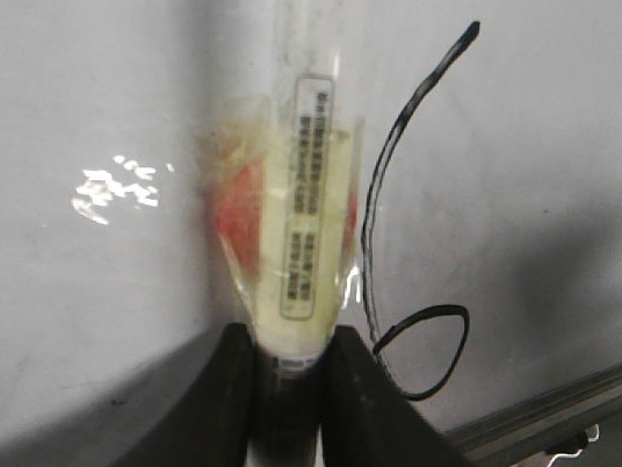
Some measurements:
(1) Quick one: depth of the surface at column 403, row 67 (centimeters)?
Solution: 13.6 cm
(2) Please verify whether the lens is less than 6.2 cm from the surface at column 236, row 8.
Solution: no
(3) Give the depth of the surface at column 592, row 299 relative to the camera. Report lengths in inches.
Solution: 8.5 in
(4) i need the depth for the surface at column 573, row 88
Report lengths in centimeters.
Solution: 17.8 cm
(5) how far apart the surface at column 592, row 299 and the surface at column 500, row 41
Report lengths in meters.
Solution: 0.110 m
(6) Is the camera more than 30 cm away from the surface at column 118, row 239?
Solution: no
